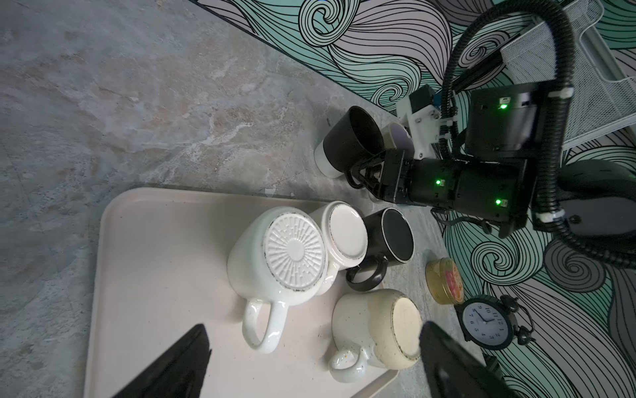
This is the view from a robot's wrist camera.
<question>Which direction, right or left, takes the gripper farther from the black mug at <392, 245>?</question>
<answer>left</answer>
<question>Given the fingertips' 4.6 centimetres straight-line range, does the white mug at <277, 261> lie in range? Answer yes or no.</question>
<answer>no</answer>
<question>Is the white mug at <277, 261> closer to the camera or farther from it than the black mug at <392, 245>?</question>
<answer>closer</answer>
